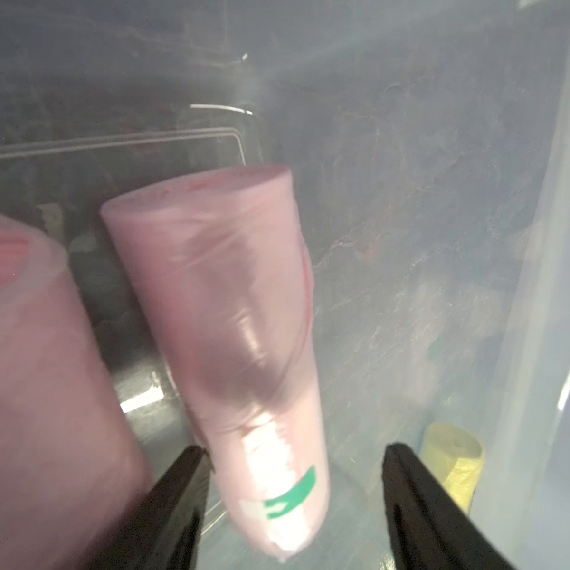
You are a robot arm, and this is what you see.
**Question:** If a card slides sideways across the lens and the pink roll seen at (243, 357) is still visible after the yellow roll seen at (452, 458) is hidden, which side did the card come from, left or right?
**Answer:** Right

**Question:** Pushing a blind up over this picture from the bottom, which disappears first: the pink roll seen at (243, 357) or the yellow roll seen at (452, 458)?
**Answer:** The yellow roll

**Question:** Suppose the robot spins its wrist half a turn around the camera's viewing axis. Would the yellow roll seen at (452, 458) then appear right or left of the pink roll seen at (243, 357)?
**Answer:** Left

